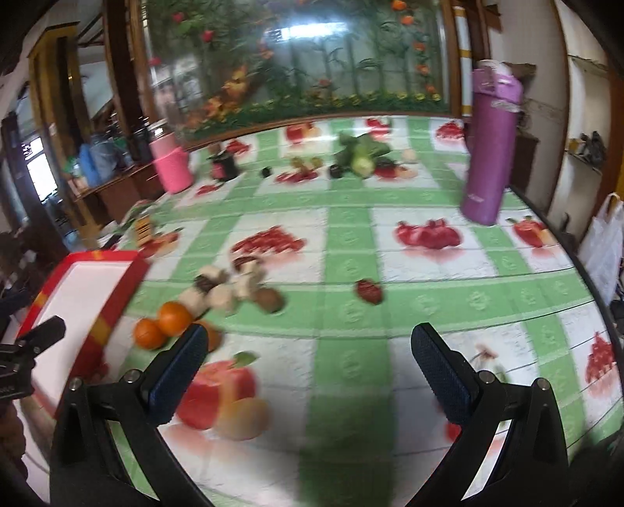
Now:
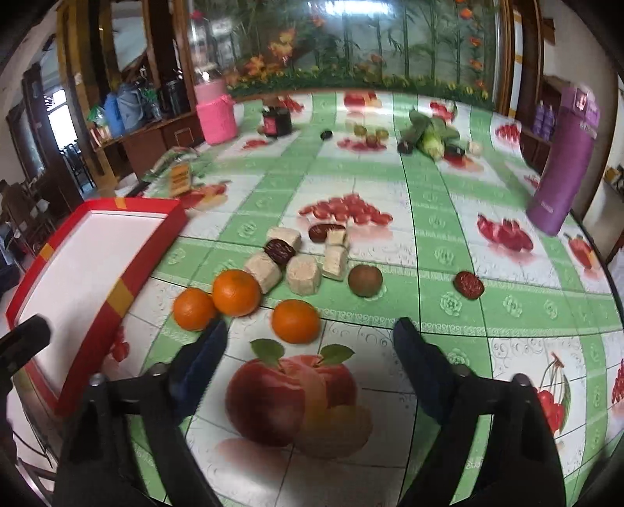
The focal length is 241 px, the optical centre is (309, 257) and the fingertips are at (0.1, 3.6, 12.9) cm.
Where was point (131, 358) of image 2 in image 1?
[111, 374]
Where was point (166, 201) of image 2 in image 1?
[130, 252]
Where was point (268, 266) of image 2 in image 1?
[195, 296]
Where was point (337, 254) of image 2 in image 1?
[244, 281]
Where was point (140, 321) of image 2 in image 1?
[117, 347]
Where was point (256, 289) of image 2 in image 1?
[186, 314]
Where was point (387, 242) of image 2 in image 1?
[299, 264]
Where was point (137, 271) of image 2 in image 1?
[112, 309]
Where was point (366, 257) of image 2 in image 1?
[277, 280]
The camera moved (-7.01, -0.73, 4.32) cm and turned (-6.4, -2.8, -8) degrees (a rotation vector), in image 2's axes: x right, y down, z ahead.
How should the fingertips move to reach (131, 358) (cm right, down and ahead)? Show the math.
Match in image 1: (111, 374)
Lens distortion: too large to triangulate
Depth: about 14.2 cm
Right of the camera: about -14.4 cm
Down from the camera: about 8.3 cm
Offset = (right, down, depth) - fingertips = (-14.4, 8.3, 14.2) - (0.1, 3.6, 12.9) = (-14.5, 4.7, 1.3) cm
Is that point where the fingertips would close? no
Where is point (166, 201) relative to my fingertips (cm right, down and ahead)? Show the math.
Match in image 1: (130, 252)
Lens distortion: too large to triangulate
Depth: about 24.2 cm
Right of the camera: about -16.9 cm
Down from the camera: about -6.6 cm
Offset = (right, down, depth) - fingertips = (-16.9, -6.6, 24.2) - (0.1, 3.6, 12.9) = (-17.0, -10.2, 11.3) cm
Is that point where the fingertips would close? no
